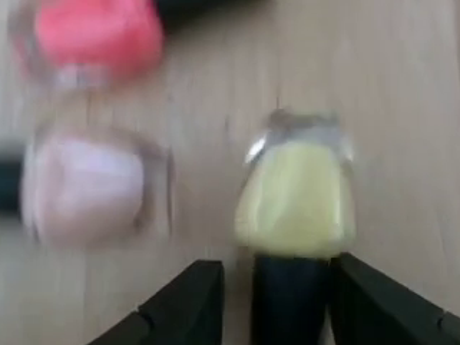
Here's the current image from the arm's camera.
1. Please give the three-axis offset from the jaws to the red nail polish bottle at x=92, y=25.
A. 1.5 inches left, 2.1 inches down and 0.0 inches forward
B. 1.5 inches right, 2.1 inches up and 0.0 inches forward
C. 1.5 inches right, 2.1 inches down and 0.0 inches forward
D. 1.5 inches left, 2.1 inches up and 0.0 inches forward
D.
